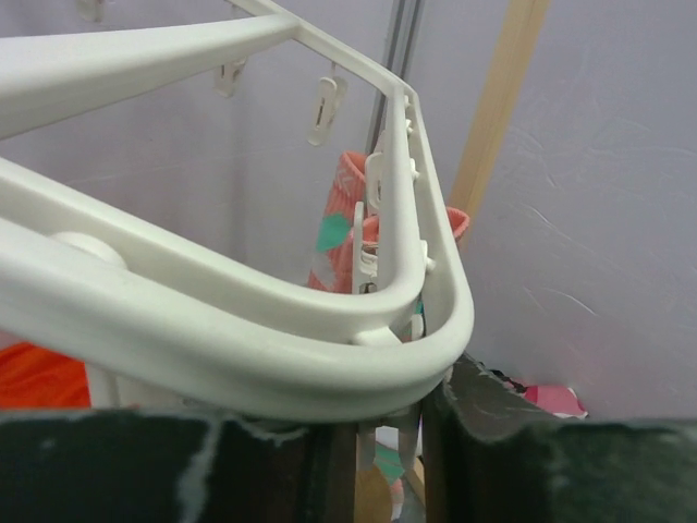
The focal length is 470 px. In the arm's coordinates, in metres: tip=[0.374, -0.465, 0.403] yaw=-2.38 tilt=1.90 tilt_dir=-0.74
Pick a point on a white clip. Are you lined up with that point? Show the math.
White clip: at (333, 86)
Where the gripper would land if it went straight down: (391, 322)
Error right in the picture ≈ -0.047 m
Error up in the picture ≈ 0.235 m
Picture right, in the arm's axes = (cos(yaw), sin(yaw)) = (cos(-2.38), sin(-2.38)) = (-0.724, -0.690)
Picture up, in the arm's axes = (-sin(yaw), cos(yaw)) = (0.690, -0.724)
Move = error right · picture right + error up · picture up = -0.047 · (-0.724, -0.690) + 0.235 · (0.690, -0.724) = (0.196, -0.138) m
New position = tip + move = (0.374, -0.465) + (0.196, -0.138) = (0.570, -0.603) m
Distance to move = √(0.196² + (-0.138)²) = 0.240 m
Lined up (within 0.02 m)? 0.240 ≥ 0.02, so no
